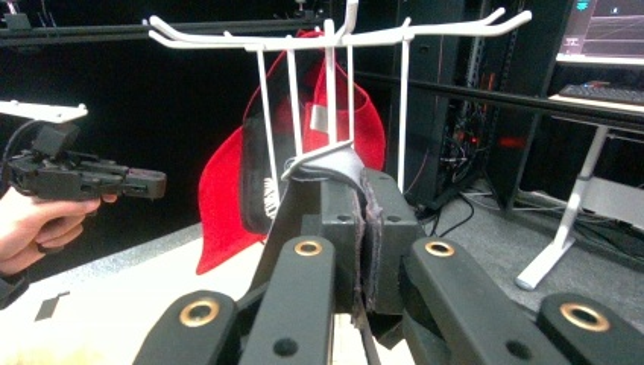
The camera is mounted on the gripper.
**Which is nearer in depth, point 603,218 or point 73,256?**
Point 73,256.

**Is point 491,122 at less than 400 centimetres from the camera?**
Yes.

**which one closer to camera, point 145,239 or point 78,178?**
Point 78,178.

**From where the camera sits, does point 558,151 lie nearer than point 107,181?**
No.

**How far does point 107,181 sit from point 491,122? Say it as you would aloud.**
One hundred ninety-six centimetres.

